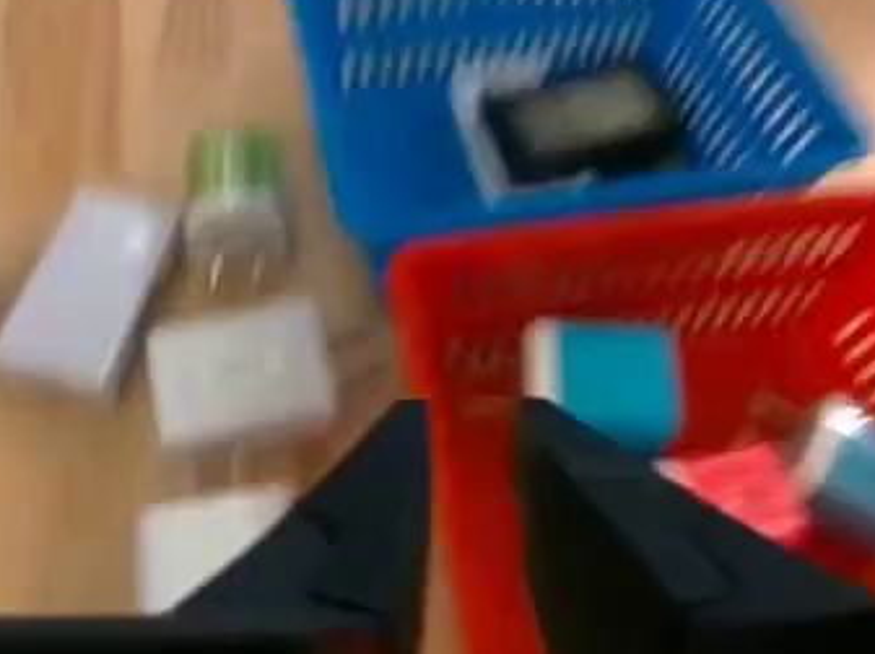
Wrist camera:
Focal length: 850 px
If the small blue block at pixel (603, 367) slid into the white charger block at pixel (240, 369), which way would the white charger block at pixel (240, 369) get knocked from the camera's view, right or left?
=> left
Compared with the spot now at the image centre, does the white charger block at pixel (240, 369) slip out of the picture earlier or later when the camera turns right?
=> earlier
